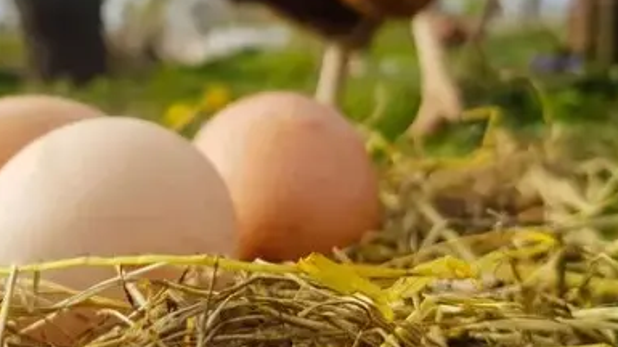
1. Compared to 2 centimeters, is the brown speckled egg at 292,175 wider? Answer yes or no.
Yes.
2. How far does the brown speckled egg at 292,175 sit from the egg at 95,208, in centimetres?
Roughly 5.8 centimeters.
